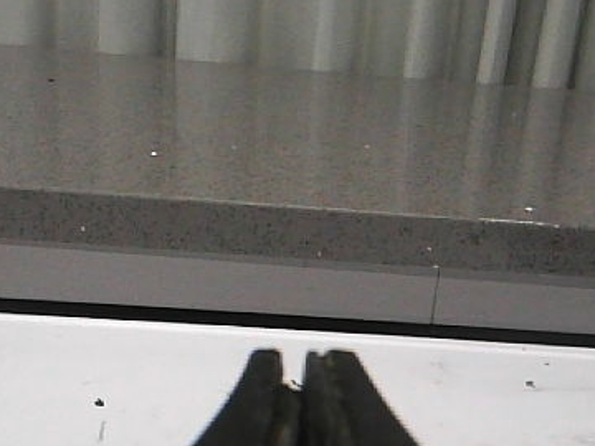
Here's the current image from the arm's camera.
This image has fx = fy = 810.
more distant of the spot at x=440, y=225 / the spot at x=257, y=428 = spot at x=440, y=225
depth at the spot at x=207, y=194 (mm) = 581
real distance the spot at x=192, y=38 to the spot at x=440, y=225 (mm) = 691
